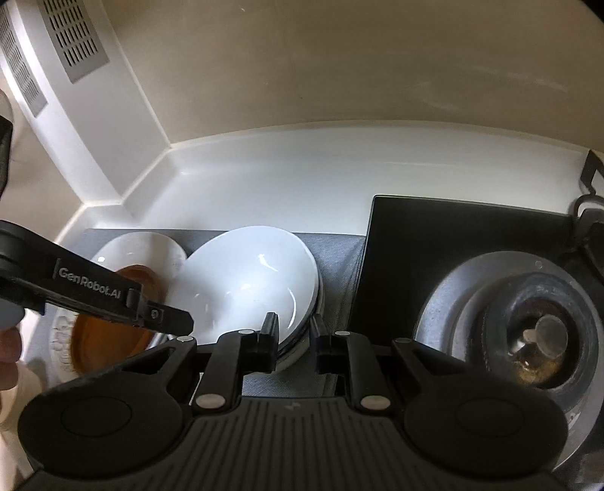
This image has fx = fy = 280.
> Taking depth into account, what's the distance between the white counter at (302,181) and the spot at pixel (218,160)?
16.6 centimeters
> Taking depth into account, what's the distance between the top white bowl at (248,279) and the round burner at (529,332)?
20.8 centimeters
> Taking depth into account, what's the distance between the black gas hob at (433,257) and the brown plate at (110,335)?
35.2 centimeters
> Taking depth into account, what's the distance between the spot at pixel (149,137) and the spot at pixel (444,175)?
45.8 centimeters
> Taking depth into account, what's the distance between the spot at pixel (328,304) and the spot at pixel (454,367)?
17.2 centimeters
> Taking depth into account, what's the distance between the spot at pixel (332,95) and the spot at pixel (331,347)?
31.9 centimeters
